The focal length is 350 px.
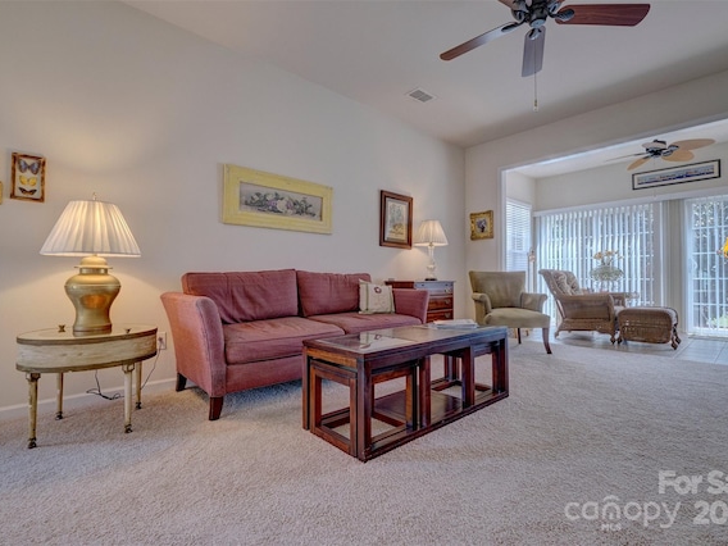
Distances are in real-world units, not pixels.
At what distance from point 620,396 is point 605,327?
2.25 meters

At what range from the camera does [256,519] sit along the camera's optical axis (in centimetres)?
120

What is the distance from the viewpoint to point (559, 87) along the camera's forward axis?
355 cm

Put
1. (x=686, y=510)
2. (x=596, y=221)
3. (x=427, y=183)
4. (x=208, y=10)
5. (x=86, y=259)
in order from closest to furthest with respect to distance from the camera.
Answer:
1. (x=686, y=510)
2. (x=86, y=259)
3. (x=208, y=10)
4. (x=427, y=183)
5. (x=596, y=221)

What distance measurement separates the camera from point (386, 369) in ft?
5.52

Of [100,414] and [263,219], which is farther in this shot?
[263,219]

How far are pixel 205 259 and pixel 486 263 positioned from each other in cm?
372

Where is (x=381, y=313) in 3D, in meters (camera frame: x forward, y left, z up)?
(3.31, -0.17, -0.38)

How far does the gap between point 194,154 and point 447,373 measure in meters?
2.63

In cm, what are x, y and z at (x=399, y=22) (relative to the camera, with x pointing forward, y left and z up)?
(270, -28, 193)

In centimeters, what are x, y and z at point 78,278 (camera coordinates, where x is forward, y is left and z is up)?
(202, 156, -3)

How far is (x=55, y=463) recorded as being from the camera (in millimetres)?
1626

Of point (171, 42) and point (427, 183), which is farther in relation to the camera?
point (427, 183)

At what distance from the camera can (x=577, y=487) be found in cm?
131

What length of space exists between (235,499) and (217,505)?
6 cm

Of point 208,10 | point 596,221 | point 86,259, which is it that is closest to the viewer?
point 86,259

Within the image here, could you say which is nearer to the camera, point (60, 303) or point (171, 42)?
point (60, 303)

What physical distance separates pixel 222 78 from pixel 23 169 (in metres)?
1.55

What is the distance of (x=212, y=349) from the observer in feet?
6.74

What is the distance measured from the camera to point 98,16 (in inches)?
98.2

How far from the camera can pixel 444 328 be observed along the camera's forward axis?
88.2 inches

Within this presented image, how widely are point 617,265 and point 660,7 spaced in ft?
14.4

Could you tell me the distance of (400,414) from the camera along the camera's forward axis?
1913mm
